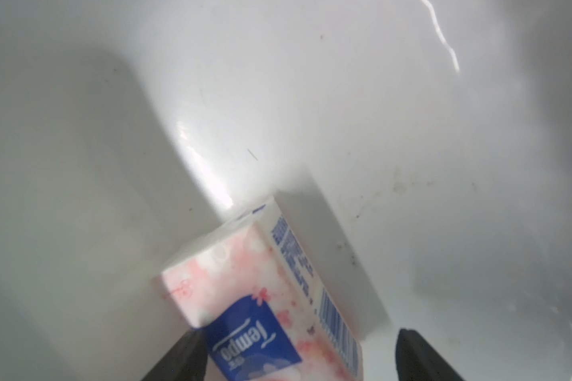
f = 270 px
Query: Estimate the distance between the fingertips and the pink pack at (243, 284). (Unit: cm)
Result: 2.9 centimeters
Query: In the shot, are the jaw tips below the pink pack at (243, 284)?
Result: yes
